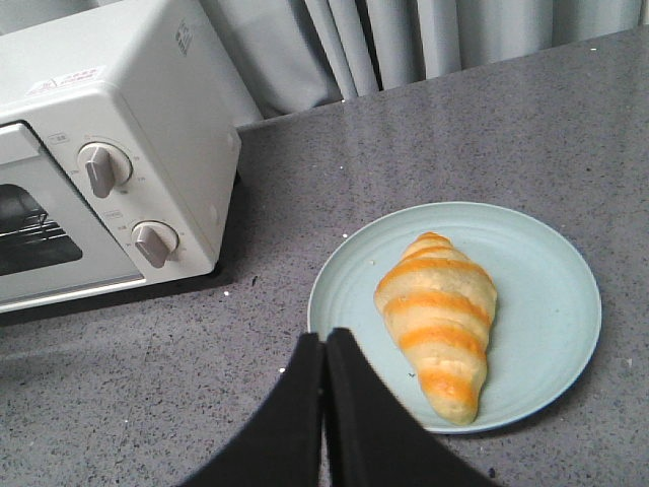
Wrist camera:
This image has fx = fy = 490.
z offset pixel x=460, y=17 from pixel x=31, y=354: 16.9 centimetres
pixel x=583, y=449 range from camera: 28.5 centimetres
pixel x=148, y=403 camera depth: 38.5 centimetres
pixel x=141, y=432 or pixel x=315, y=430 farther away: Pixel x=141, y=432
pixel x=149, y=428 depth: 36.8 centimetres
